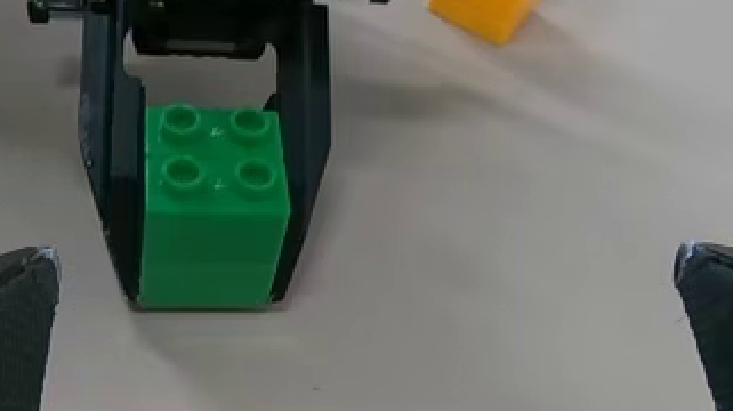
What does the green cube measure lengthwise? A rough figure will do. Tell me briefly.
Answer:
46 millimeters or so.
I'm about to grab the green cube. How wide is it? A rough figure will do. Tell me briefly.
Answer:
Somewhere near 31 millimeters.
